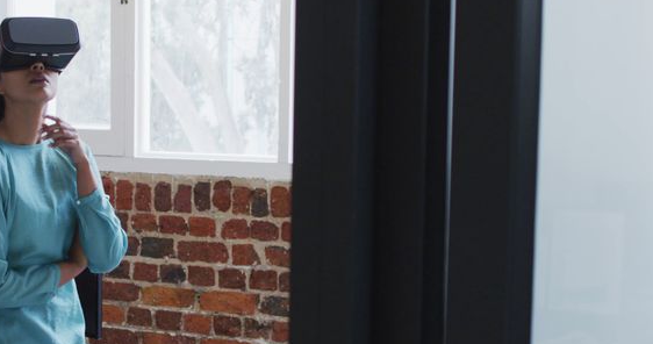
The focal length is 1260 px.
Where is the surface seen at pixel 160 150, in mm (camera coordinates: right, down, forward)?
(-569, -74, 4315)

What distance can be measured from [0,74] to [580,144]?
79.0 inches

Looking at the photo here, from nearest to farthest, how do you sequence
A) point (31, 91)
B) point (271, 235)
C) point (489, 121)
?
point (489, 121) < point (31, 91) < point (271, 235)

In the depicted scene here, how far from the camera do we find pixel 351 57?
1.15 meters

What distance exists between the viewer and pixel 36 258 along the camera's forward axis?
9.12 ft

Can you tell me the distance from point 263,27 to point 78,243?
1472 mm

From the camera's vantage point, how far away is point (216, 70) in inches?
167

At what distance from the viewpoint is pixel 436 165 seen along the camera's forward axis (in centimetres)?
118

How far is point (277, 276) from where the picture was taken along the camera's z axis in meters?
4.05

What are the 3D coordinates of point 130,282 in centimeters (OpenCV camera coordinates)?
(-67, 38, 428)

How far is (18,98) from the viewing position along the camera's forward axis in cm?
287

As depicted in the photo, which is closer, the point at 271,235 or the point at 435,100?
the point at 435,100

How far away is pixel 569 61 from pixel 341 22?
21cm

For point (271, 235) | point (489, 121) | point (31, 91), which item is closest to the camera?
point (489, 121)

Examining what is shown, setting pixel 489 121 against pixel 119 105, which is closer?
pixel 489 121

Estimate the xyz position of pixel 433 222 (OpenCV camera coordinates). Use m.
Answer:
(0.10, 0.05, 1.18)

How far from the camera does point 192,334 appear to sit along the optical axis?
13.8 ft

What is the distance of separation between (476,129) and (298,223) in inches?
7.5

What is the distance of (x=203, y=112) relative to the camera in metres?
4.25

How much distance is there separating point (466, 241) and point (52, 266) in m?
1.83

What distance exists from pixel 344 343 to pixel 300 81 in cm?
24

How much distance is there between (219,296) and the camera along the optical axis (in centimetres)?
415

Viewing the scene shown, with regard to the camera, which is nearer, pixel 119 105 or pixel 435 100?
pixel 435 100
